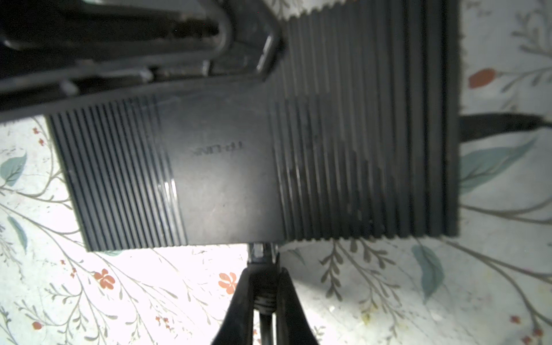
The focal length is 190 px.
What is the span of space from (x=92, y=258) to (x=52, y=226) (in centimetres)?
3.4

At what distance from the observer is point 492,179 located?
7.4cm

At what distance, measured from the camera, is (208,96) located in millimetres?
65

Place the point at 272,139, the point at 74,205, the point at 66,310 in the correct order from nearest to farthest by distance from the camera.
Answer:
the point at 272,139 → the point at 74,205 → the point at 66,310

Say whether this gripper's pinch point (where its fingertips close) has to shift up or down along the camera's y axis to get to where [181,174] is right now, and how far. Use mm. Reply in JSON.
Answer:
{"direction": "up", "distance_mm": 48}

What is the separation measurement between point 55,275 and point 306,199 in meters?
0.189

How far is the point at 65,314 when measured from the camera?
0.142 metres

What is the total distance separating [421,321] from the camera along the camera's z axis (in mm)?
90

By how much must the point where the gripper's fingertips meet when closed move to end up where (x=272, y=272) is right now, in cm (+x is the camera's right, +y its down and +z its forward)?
(0.3, -0.9, -1.3)

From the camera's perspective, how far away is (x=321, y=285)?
9.7 centimetres

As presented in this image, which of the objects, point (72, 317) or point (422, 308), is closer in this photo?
point (422, 308)

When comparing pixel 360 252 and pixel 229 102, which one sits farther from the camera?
pixel 360 252

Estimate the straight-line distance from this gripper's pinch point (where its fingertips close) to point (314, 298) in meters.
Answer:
0.029

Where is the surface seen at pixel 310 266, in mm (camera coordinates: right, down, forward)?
(22, 46, 96)

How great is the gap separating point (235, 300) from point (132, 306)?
0.102 metres

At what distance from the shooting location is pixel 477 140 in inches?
2.87

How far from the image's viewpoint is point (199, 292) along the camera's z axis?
0.372 ft

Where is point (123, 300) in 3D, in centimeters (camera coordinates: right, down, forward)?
(-9.4, 8.2, 12.8)

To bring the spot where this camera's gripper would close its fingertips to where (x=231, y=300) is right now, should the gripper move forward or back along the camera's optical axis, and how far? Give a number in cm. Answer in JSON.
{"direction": "back", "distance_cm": 2.2}

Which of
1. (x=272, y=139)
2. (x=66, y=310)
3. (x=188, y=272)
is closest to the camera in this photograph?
(x=272, y=139)

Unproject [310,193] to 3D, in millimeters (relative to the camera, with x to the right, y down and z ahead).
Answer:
(14, 8, 62)

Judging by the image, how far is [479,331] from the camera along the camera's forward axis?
0.086m

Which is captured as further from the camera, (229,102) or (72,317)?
(72,317)

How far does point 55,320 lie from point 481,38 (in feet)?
0.952

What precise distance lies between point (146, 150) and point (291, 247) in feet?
0.248

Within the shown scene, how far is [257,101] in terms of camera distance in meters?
0.062

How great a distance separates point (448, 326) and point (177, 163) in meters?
0.136
